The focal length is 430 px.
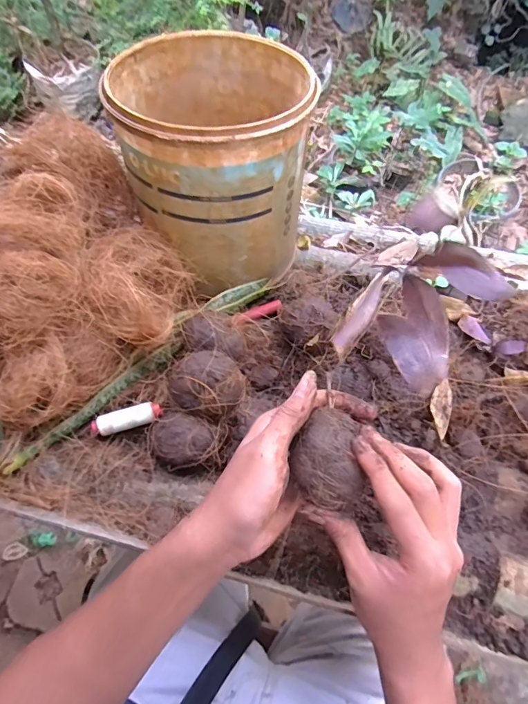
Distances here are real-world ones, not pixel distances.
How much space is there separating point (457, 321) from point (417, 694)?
1.079 ft

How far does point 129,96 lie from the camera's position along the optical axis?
16.25 inches

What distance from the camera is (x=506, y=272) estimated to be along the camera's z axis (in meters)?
0.510

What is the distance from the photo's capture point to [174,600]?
271mm

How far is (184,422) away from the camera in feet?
1.170

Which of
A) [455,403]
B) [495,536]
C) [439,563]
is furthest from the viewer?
[455,403]

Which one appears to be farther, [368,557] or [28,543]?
[28,543]

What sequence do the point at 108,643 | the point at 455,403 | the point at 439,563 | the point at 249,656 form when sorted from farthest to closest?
the point at 249,656 → the point at 455,403 → the point at 108,643 → the point at 439,563

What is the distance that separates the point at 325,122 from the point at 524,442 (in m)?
2.198

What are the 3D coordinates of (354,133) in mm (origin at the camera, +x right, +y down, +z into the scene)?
(367, -887, 1741)

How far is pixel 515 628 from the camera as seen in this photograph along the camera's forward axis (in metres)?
0.327

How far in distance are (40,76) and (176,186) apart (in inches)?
94.83

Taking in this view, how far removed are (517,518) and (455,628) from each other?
0.105 metres

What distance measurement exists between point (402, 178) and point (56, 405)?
6.777 feet

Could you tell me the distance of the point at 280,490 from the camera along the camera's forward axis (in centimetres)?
25.6

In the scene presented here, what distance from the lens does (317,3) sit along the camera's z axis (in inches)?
90.16

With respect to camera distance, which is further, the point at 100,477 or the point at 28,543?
the point at 28,543

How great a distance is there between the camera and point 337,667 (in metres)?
0.458

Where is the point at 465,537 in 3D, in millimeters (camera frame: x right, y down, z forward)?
(169, 156, 360)

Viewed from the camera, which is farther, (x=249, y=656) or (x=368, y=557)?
(x=249, y=656)

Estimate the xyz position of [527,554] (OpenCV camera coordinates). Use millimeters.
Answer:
(215, 165, 349)

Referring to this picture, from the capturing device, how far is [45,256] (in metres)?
0.356

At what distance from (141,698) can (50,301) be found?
37.9cm
